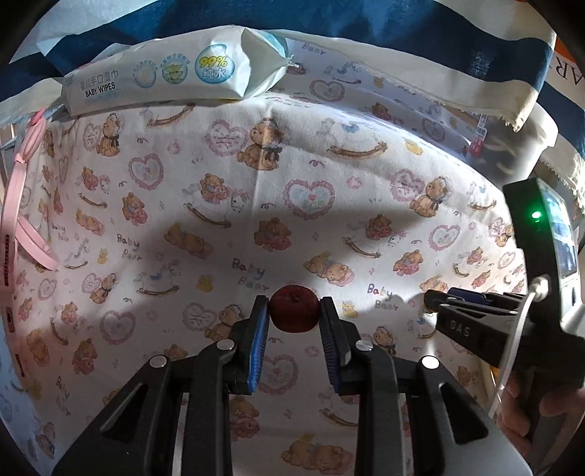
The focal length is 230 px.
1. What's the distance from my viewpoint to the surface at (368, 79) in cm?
21.3 cm
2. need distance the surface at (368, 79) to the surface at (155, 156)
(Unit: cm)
25.4 cm
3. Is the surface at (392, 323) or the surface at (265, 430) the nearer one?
the surface at (265, 430)
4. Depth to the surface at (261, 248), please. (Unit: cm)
19.0 cm
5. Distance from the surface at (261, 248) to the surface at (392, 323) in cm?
14.3 cm
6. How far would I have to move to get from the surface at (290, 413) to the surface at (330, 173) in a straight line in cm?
16.8 cm
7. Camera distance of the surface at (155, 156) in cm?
13.9 cm
